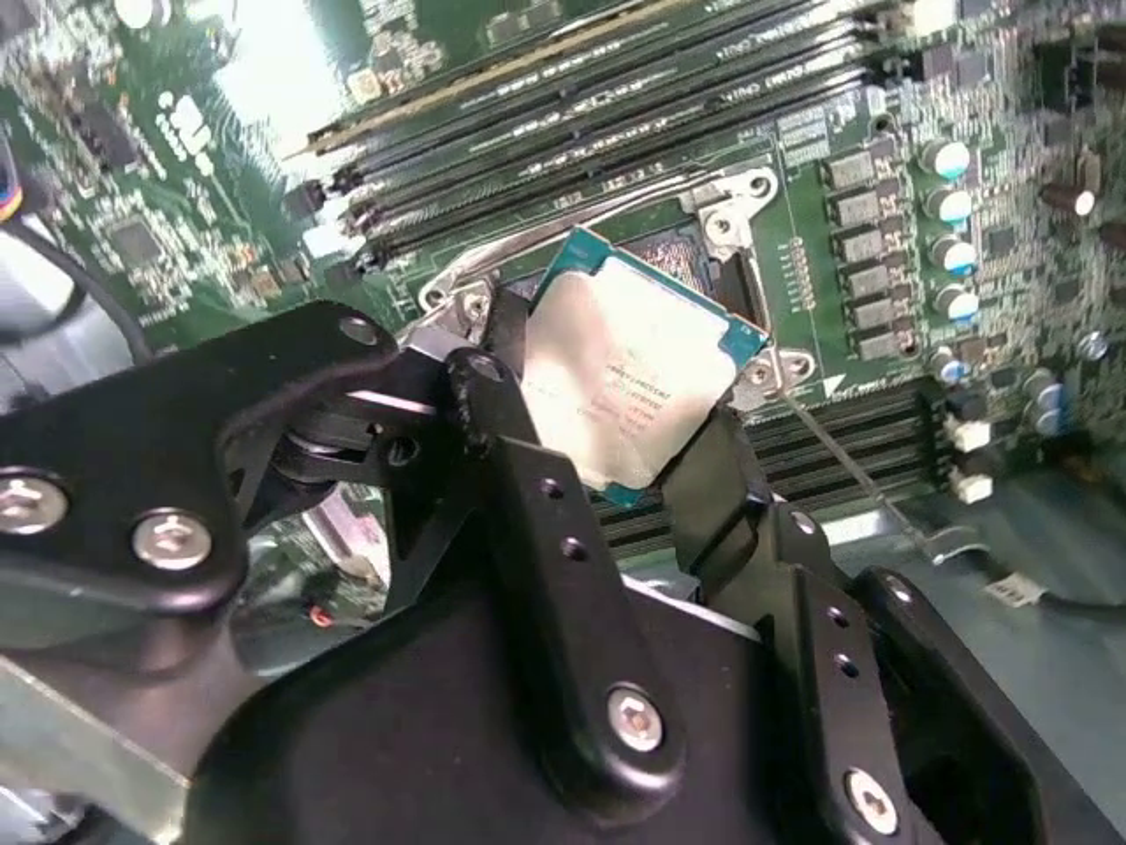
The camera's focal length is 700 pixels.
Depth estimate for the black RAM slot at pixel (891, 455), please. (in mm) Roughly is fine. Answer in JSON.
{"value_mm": 223}

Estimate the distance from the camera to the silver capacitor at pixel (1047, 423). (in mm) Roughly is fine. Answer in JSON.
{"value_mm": 208}

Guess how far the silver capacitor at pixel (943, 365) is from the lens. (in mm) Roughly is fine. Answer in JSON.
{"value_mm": 201}

